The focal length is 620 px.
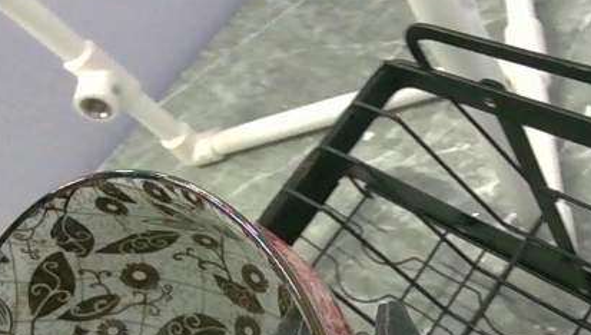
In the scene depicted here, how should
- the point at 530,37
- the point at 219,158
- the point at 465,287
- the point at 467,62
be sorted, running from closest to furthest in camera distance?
the point at 467,62, the point at 465,287, the point at 530,37, the point at 219,158

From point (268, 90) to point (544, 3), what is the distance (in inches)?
12.20

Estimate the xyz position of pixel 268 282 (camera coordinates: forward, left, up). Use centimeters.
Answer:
(15.9, 0.7, -3.0)

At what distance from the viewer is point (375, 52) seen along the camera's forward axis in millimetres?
669

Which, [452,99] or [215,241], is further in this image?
[452,99]

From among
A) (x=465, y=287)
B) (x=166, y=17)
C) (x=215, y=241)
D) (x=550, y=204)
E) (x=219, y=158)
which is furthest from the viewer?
(x=166, y=17)

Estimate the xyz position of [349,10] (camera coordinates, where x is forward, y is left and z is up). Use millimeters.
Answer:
(732, -65, 178)

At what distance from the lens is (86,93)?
1.943 feet

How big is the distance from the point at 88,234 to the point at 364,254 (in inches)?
15.33

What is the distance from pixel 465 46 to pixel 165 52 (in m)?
0.666

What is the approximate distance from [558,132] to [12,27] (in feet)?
2.154

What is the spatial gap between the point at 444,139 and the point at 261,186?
19.6 centimetres

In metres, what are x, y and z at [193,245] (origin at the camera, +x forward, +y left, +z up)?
(0.164, 0.026, -0.020)

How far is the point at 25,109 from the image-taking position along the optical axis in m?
0.766

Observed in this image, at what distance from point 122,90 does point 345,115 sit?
1.290ft

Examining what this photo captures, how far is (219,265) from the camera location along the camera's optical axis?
0.166 meters

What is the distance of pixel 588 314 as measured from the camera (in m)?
0.389

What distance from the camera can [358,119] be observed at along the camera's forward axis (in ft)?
0.885

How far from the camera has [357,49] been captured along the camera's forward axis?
688 mm

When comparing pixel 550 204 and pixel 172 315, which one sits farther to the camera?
pixel 550 204

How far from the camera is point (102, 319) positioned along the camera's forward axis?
0.587ft

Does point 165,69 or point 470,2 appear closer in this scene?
point 470,2

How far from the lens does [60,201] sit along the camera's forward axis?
15.3 cm
